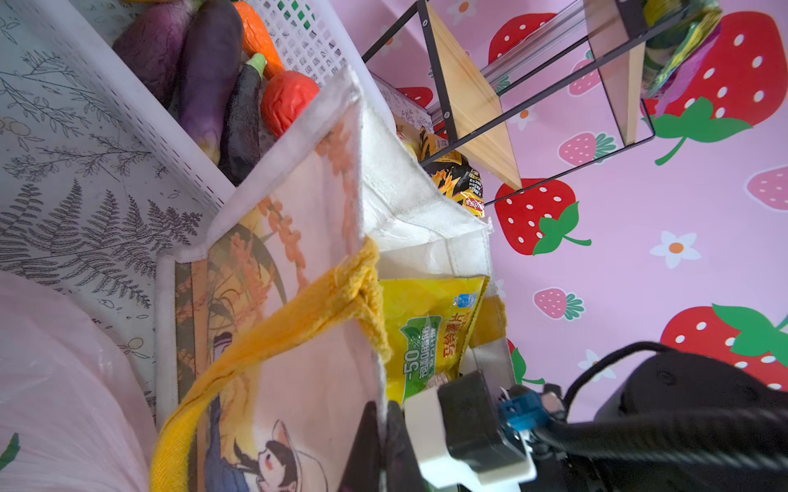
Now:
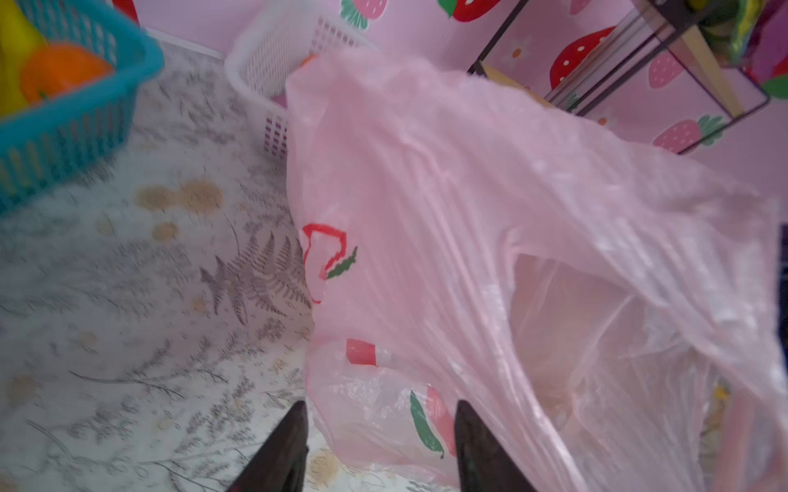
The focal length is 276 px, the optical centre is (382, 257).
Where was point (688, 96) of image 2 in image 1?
[595, 110]
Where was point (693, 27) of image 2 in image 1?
[642, 44]
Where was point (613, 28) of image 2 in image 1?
[555, 15]
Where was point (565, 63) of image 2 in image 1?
[506, 38]
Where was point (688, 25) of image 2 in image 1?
[640, 40]
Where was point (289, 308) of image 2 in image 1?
[102, 310]
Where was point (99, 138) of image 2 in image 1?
out of view
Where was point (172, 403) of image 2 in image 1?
out of view
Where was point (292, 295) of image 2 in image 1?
[110, 289]
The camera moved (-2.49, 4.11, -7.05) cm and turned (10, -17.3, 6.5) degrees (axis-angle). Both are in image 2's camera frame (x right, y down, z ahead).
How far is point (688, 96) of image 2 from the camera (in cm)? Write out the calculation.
In image 1: (595, 110)
Lens distortion: small, but non-square pixels can throw off triangulation
Depth by eye ≈ 53.4 cm
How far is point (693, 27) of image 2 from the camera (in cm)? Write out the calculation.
In image 1: (642, 44)
Lens distortion: small, but non-square pixels can throw off triangulation
Depth by eye ≈ 26.0 cm
